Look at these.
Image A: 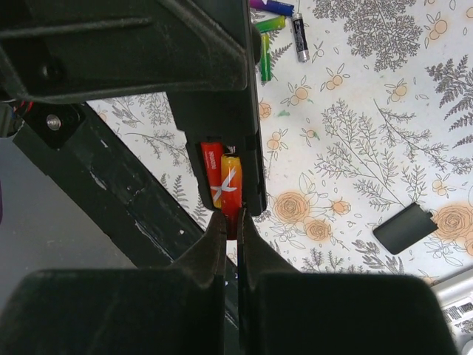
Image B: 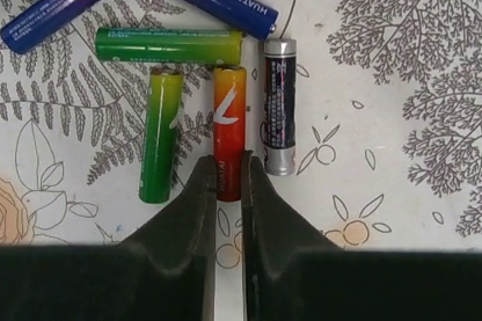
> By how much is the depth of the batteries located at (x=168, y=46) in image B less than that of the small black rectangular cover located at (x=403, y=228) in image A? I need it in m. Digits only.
0.181
